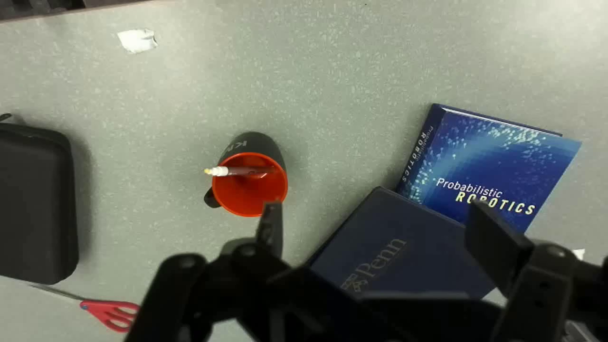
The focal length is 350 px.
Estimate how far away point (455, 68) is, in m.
0.447
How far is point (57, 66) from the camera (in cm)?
41.1
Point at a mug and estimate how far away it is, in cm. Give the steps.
Location: (239, 193)
Endpoints: (237, 214), (268, 137)
Size in pixels = sqrt((268 - 237)^2 + (214 - 137)^2) = 83 px
Physical size: about 10.5 cm
Depth = focal length * physical size / size in pixels = 350 * 10.5 / 83 = 44.3 cm
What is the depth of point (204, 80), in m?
0.431
